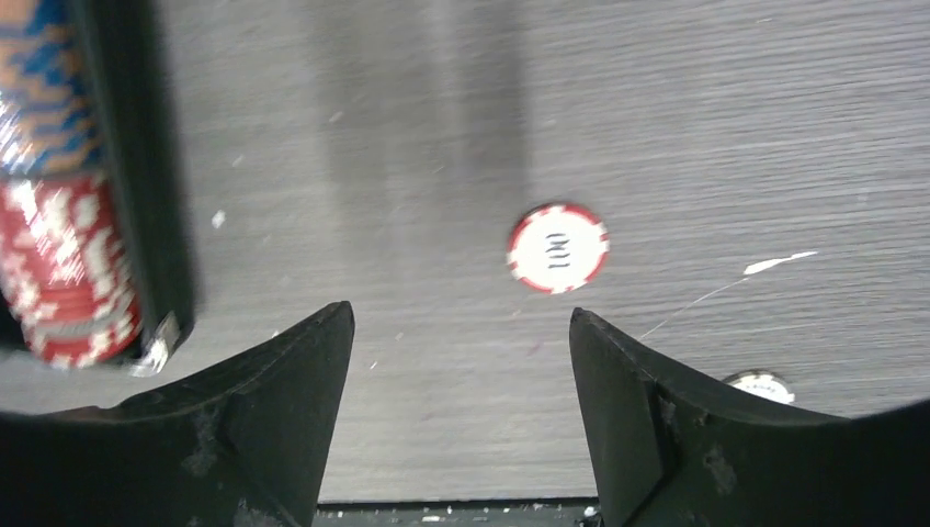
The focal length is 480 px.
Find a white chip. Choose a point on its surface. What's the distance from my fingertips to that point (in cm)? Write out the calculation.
Where the fingertips would meet: at (457, 319), depth ≈ 14.9 cm
White chip: at (559, 244), depth ≈ 19.7 cm
Ahead = object depth - fingertip depth = 19.7 - 14.9 = 4.8 cm
Right of the fingertips ≈ 4.1 cm
Down from the fingertips ≈ -2.6 cm
Straight-line distance = √(ahead² + right² + down²) = √(4.8² + 4.1² + (-2.6)²) = 6.8 cm
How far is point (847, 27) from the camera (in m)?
0.154
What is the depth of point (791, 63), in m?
0.160
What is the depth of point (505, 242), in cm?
19.9
